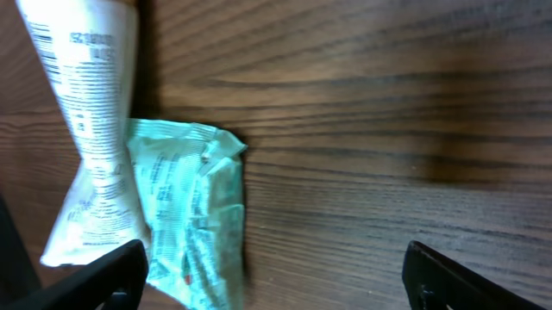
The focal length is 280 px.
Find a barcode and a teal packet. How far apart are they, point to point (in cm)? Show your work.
Barcode: at (40, 34), depth: about 12.1 cm
Teal packet: at (185, 154), depth: about 14.0 cm
Offset in the image plane: about 7.8 cm
Depth offset = 14.0 - 12.1 = 1.9 cm
Straight-line distance = sqrt(offset in the image plane^2 + depth offset^2) = sqrt(7.8^2 + 1.9^2) = 8.0 cm
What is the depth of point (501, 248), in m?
0.11
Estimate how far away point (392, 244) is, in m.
0.13
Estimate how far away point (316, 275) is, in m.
0.16
